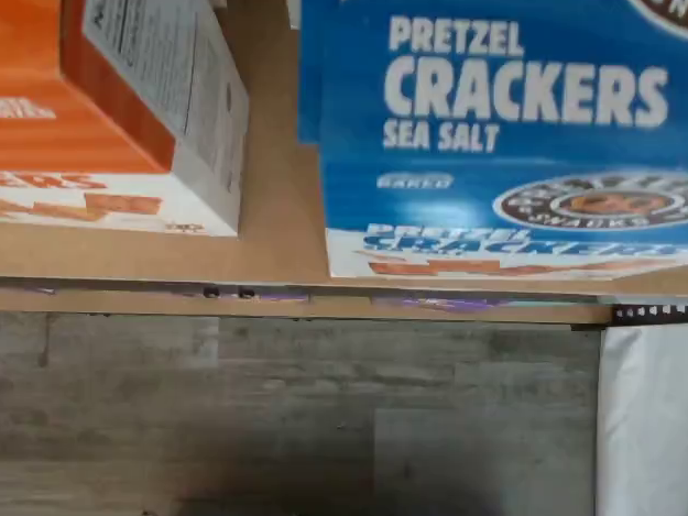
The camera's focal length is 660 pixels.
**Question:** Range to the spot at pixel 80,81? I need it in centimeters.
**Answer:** 13.4 cm.

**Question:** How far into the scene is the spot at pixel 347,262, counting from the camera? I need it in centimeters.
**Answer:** 27.1 cm.

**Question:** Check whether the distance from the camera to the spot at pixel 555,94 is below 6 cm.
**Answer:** No.

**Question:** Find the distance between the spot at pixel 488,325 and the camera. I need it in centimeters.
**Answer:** 103.4 cm.

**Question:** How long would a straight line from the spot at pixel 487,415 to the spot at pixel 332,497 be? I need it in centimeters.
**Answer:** 26.7 cm.

